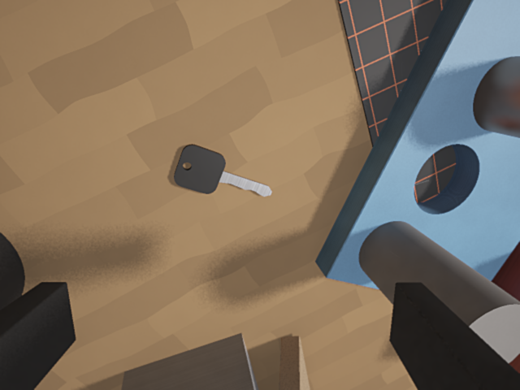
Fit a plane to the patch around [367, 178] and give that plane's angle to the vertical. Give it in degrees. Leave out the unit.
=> 0
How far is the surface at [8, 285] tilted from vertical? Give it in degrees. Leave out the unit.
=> 4
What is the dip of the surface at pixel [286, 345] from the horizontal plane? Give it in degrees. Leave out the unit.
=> 90
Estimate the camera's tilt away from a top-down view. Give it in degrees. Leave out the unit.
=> 26
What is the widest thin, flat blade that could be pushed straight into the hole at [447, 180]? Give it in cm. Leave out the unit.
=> 4.0
